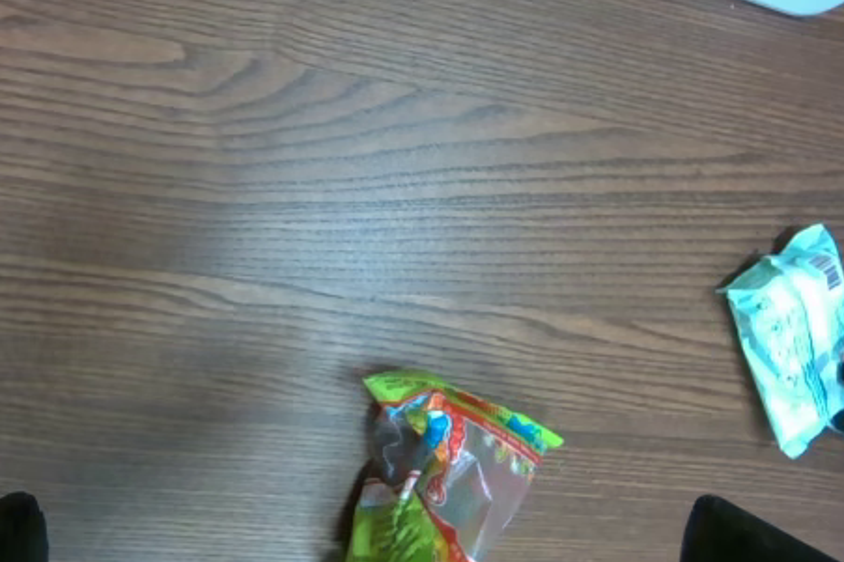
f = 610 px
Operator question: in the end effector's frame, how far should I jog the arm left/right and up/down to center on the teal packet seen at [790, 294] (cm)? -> Right: 27.8 centimetres / down: 8.4 centimetres.
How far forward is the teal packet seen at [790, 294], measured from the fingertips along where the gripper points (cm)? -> 28.1 centimetres.
